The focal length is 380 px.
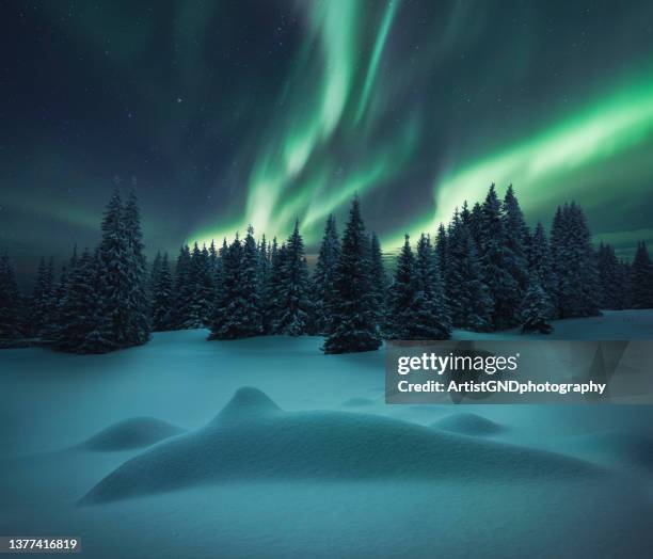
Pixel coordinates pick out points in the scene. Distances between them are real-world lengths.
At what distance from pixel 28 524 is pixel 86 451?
274cm

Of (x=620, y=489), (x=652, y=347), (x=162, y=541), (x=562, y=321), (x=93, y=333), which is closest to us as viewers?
(x=162, y=541)

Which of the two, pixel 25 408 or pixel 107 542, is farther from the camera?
pixel 25 408

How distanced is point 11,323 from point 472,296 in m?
49.1

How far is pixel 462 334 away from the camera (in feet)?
98.8

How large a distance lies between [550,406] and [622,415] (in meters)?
1.30

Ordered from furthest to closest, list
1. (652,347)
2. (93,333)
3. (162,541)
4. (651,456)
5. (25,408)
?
(93,333) > (652,347) > (25,408) > (651,456) > (162,541)

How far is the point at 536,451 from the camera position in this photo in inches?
178

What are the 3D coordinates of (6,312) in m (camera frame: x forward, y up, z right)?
(41.00, -3.52, -34.55)

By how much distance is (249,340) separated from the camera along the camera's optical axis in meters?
31.3

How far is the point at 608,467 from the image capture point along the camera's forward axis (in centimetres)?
456

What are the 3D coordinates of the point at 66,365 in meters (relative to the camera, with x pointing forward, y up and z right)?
(20.45, -4.63, -14.01)

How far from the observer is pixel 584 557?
289 cm

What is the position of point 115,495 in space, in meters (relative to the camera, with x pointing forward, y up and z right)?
(4.12, -2.35, -2.29)

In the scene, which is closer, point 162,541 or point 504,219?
point 162,541

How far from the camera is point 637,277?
1998 inches

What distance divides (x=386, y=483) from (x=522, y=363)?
13279mm

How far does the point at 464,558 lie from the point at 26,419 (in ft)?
35.8

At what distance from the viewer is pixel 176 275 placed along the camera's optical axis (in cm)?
4838

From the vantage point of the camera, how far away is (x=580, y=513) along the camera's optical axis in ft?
11.3

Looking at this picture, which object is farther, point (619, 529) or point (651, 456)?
point (651, 456)

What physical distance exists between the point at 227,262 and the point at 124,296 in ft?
32.0

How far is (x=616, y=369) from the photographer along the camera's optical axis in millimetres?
12930
